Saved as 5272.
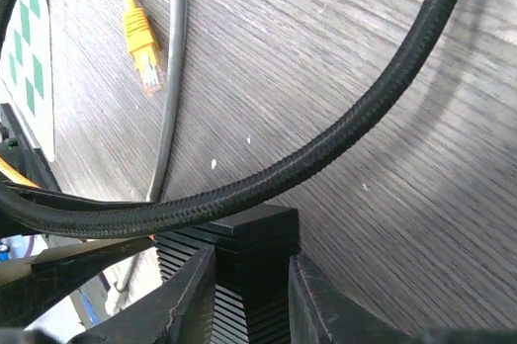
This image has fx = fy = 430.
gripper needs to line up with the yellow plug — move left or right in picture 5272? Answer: left
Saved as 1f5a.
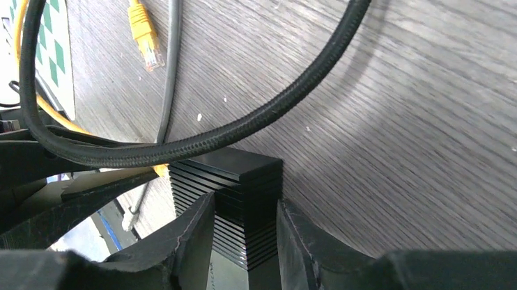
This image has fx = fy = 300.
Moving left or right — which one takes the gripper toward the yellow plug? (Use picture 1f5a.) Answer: left
